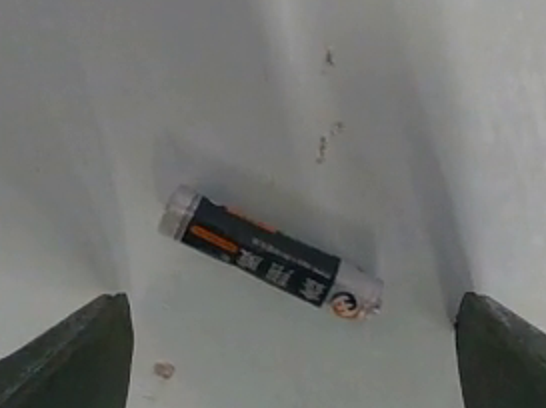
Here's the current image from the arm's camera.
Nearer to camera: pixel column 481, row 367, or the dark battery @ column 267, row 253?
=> pixel column 481, row 367
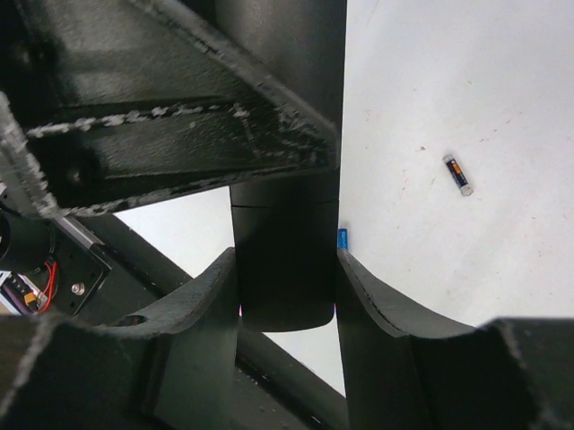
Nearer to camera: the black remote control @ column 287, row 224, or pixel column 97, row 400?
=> pixel column 97, row 400
